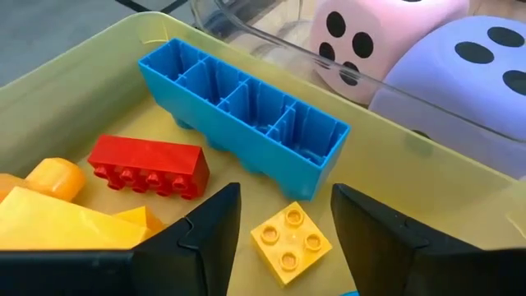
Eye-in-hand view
Give the straight-line distance between the red brick located at (148, 164) and the tool tip.
3.4 in
Is the yellow bin located at (82, 90) within a radius of 3 in around the gripper fingertips?
no
In this image, how far are the gripper's fingertips from the small yellow square brick located at (292, 238)?
1.6 in
